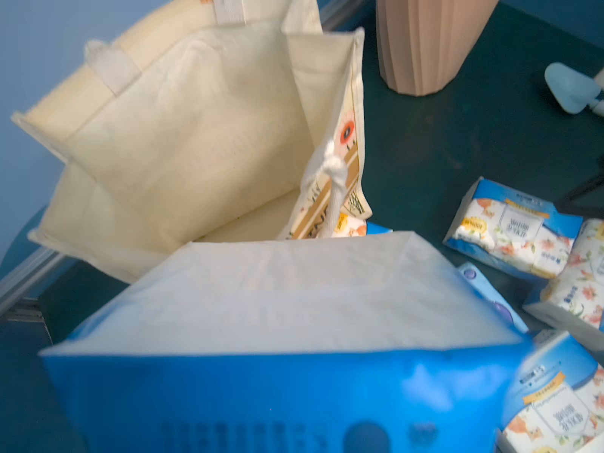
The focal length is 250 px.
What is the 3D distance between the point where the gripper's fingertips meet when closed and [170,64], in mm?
347

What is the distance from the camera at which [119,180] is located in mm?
305

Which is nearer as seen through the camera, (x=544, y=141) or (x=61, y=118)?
(x=61, y=118)

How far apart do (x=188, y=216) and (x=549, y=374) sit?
0.53 metres

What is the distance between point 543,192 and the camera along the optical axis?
0.41 m

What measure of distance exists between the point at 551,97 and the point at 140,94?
0.66 m

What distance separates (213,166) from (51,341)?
0.46m

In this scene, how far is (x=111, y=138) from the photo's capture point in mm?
277

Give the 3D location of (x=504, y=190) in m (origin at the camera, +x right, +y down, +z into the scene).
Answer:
(0.286, -0.047, 0.358)

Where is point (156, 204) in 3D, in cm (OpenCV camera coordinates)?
(-21.3, -3.0, 37.5)

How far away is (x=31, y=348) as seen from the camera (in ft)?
1.54

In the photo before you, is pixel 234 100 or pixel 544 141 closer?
pixel 234 100

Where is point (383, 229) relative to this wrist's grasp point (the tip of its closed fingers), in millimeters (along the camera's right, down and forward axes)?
(120, -49, 282)

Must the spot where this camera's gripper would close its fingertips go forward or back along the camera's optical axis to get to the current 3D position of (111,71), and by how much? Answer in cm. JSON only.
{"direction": "forward", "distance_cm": 16.7}

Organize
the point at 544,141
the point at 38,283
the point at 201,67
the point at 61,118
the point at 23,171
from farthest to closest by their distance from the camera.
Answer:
the point at 38,283
the point at 544,141
the point at 23,171
the point at 201,67
the point at 61,118

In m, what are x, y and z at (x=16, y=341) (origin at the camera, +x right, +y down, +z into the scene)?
(-0.534, 0.201, 0.467)

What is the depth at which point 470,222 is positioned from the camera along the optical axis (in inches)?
13.91

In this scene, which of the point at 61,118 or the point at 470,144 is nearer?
the point at 61,118

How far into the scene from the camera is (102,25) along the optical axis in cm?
35.4

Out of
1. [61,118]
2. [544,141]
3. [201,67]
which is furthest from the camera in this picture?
[544,141]

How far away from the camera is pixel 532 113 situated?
0.46m

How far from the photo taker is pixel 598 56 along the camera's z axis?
476 mm

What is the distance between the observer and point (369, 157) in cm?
48.9

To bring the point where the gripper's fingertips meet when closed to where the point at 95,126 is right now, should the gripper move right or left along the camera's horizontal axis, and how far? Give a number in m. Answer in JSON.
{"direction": "left", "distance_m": 0.207}

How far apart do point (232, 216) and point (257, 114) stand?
181 millimetres

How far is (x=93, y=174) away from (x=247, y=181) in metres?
0.22

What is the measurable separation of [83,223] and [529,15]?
0.82 meters
